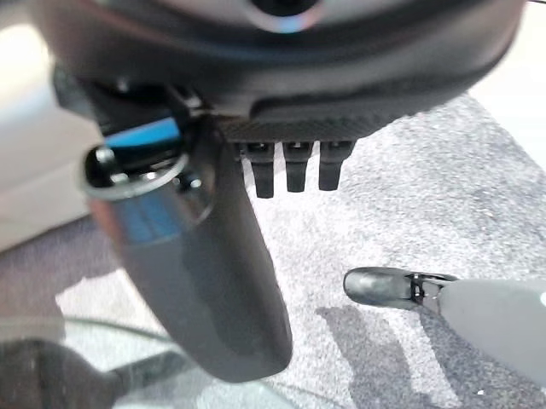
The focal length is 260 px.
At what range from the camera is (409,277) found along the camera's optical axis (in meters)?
0.415

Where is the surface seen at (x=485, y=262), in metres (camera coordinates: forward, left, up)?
(0.436, -0.365, -0.086)

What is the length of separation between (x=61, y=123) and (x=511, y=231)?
2.327 ft

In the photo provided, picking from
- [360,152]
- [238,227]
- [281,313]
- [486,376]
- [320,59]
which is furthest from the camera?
[360,152]

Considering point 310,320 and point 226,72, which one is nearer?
point 226,72

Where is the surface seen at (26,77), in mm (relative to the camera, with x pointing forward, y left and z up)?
(301, 287, 158)

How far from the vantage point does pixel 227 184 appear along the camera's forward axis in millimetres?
67

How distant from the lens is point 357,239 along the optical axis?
0.487 m

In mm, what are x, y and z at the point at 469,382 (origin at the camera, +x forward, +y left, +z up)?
(395, -308, -265)

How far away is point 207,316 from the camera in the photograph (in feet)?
0.245

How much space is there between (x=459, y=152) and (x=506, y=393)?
407 mm

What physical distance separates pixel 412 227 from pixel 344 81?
0.493 m

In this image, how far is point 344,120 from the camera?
0.228 feet

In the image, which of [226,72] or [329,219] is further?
[329,219]

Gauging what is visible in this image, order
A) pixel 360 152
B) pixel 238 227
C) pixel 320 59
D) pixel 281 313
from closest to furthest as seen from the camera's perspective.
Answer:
pixel 320 59, pixel 238 227, pixel 281 313, pixel 360 152

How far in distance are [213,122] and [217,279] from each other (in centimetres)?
4.1

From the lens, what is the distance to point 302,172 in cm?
15.0

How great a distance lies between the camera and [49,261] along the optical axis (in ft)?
1.925

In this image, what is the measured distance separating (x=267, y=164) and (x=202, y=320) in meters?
0.095

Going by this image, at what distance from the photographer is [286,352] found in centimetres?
10.3

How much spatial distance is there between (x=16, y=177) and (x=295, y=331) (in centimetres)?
50.3

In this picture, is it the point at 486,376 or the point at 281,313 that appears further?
the point at 486,376

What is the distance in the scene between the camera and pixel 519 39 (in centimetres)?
54.5
